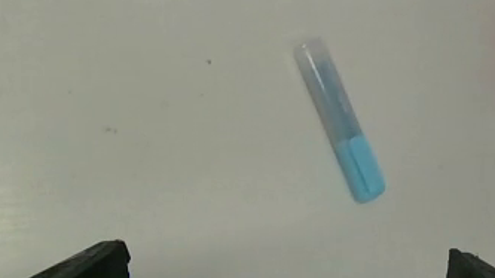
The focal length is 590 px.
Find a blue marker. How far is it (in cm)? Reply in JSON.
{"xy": [339, 118], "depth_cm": 40.4}
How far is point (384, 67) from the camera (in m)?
0.435
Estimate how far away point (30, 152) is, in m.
0.314
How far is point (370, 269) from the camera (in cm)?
41.0
